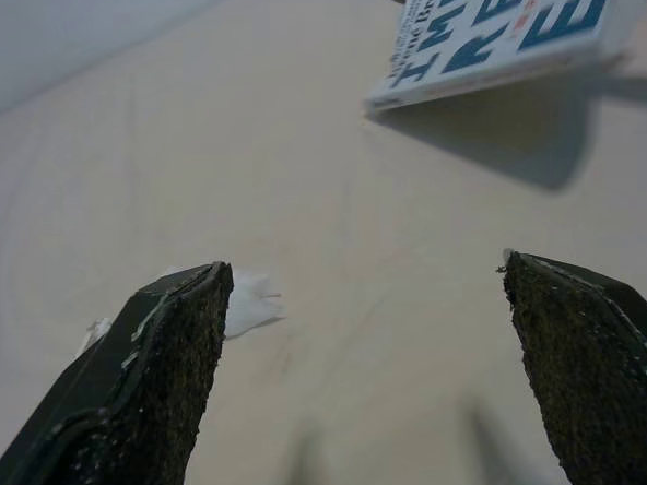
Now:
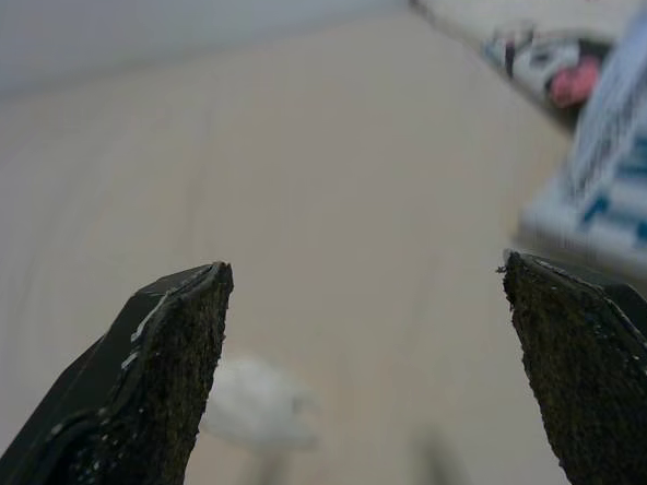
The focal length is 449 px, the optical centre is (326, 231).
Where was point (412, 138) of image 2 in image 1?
[313, 69]
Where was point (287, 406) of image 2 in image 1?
[244, 299]
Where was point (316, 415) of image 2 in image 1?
[270, 298]
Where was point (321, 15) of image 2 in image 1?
out of view
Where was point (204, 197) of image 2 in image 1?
[137, 173]
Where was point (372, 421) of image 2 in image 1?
[317, 287]
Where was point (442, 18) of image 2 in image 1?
out of view
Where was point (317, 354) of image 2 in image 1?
[262, 255]
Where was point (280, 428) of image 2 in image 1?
[242, 317]
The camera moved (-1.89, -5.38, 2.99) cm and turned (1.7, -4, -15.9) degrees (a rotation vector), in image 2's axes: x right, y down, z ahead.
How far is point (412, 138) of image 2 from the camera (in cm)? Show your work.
Match in image 1: (313, 69)
Lens distortion: small
With the camera's turn undone = (313, 69) rotated by (-1.7, 4, 15.9) degrees = (387, 90)
Shift in y = 90 − 138 = -48 px
Pixels from centre = 90 − 231 = -141 px
Depth = (focal length × move down − pixels from centre × move ahead) / shift = (449 × (-5.38) − (-141) × 2.99) / (-48) = (-2415.62 − (-421.59)) / (-48) = -1994.03 / (-48) = 41.5 cm
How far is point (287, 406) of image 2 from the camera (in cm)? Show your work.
Match in image 1: (244, 299)
Lens distortion: small
With the camera's turn undone = (244, 299) rotated by (-1.7, 4, 15.9) degrees = (258, 291)
Shift in y = 291 − 406 = -115 px
Pixels from centre = 291 − 231 = 60 px
Depth = (focal length × move down − pixels from centre × move ahead) / shift = (449 × (-5.38) − 60 × 2.99) / (-115) = (-2415.62 − 179.4) / (-115) = -2595.02 / (-115) = 22.6 cm
